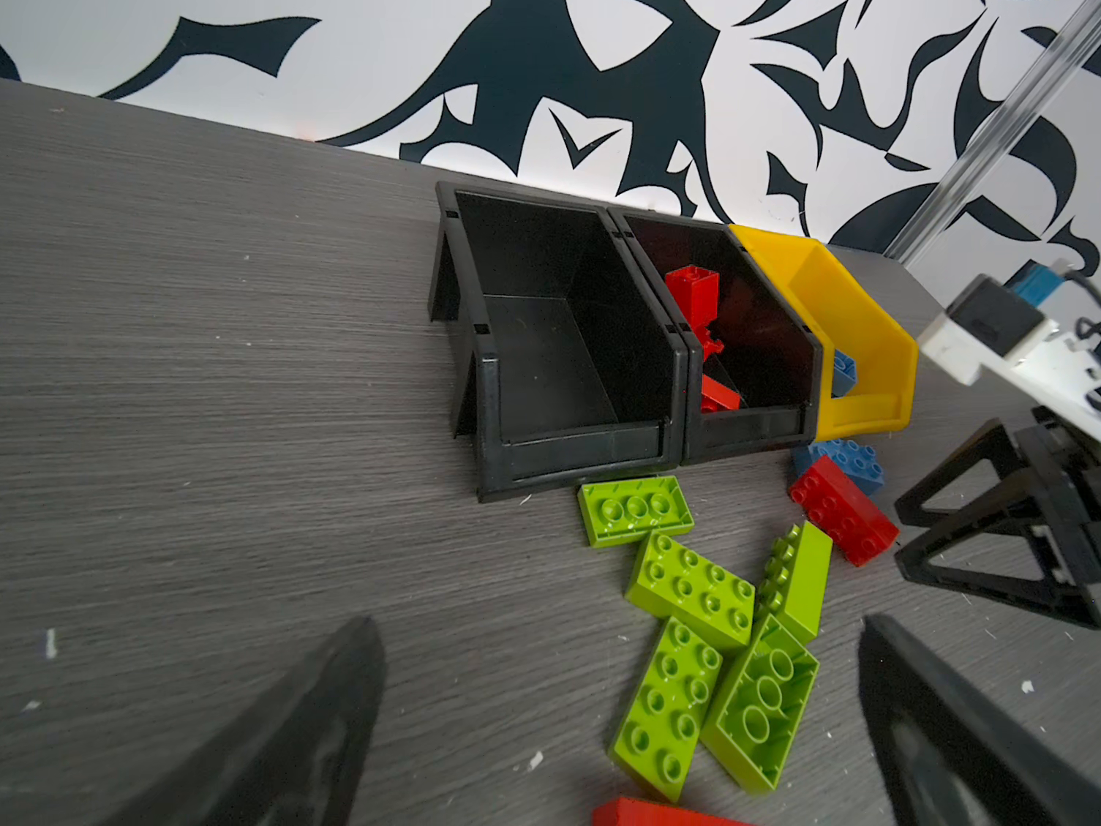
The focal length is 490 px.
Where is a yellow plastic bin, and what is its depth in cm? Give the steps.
Location: (804, 269)
Edges: (803, 237), (883, 431)
Size in the image = √((883 − 803)² + (431 − 237)²) = 210 px
Actual size ≈ 19.0 cm
Distance = focal length × actual size / size in the image = 490 × 19.0 / 210 = 44.3 cm
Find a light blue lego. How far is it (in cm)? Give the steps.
Location: (853, 455)
Edges: (792, 452), (883, 473)
Size in the image = √((883 − 792)² + (473 − 452)²) = 93 px
Actual size ≈ 6.6 cm
Distance = focal length × actual size / size in the image = 490 × 6.6 / 93 = 34.8 cm
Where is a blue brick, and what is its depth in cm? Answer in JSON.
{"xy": [843, 379], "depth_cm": 38.7}
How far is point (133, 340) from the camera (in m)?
0.257
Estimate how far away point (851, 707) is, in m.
0.268
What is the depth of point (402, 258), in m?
0.375
